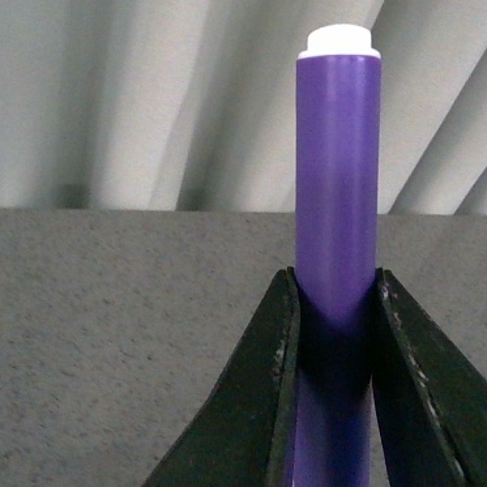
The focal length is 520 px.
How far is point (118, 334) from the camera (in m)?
0.356
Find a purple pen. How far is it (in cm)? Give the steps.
Position in the image: (338, 69)
Edge pixels: (297, 255), (375, 256)
Span in pixels = sqrt((375 - 297)**2 + (256 - 255)**2) = 78 px
Physical span ~ 1.4 cm
Depth = focal length * physical span / span in pixels = 520 * 1.4 / 78 = 9.3 cm
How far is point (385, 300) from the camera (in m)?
0.087
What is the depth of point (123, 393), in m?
0.322
